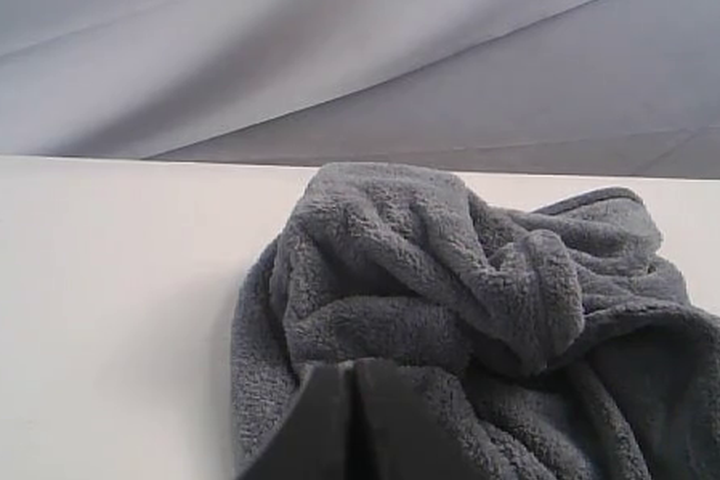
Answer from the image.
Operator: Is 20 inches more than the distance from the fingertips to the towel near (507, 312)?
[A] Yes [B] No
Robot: A
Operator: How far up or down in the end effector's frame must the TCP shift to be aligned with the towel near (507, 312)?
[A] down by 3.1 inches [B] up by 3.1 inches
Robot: A
